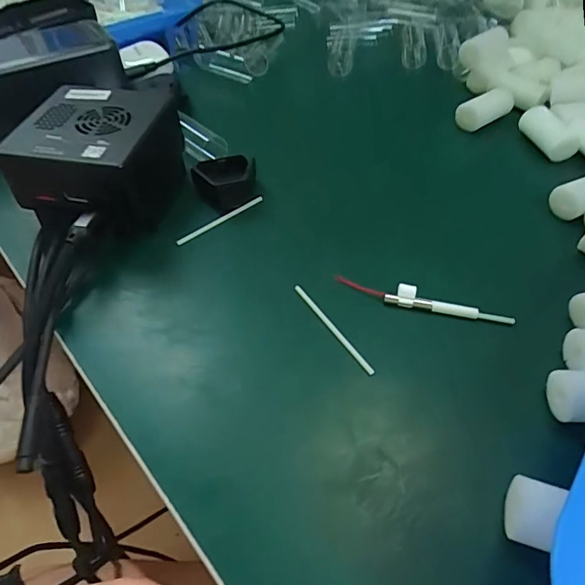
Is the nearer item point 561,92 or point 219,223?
point 219,223

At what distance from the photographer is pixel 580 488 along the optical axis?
0.377ft

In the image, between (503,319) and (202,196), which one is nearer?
(503,319)

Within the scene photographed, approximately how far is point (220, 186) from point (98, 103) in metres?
0.09

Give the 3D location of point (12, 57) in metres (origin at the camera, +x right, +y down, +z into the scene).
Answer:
(-0.182, -0.153, 0.294)

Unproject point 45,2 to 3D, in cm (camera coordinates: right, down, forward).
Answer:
(-22.5, -26.4, 41.2)

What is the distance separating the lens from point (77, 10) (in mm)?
365

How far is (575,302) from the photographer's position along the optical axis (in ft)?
0.70

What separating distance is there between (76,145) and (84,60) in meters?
0.14

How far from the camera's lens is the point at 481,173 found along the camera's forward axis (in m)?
0.32

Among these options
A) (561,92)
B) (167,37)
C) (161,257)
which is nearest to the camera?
(161,257)

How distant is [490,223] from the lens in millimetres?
307

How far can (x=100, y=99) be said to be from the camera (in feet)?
0.88

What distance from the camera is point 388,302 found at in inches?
8.88

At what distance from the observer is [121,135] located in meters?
0.24

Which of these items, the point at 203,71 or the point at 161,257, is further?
the point at 203,71

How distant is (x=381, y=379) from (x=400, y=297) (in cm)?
5.0

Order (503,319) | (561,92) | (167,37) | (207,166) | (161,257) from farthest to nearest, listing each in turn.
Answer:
(167,37) > (561,92) > (207,166) > (161,257) > (503,319)

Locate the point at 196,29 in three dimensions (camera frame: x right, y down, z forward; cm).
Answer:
(-9.4, -25.8, 44.4)

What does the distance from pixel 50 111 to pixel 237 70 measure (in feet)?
0.61

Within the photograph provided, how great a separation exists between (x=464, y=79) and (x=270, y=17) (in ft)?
0.72

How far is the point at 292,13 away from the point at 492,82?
0.726 ft

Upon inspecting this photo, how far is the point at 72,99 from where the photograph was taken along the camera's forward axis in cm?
26.4
